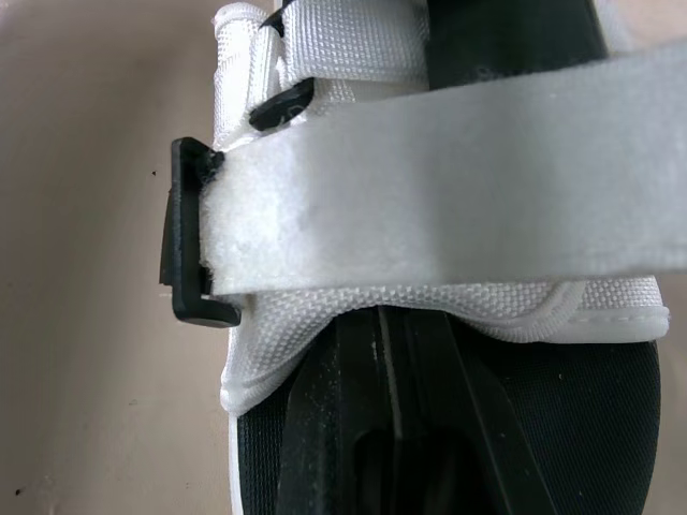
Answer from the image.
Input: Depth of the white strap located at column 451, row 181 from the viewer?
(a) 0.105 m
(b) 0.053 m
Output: b
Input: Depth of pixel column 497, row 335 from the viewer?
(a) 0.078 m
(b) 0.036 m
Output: a
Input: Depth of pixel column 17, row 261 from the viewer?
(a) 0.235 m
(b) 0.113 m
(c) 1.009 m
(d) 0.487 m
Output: b
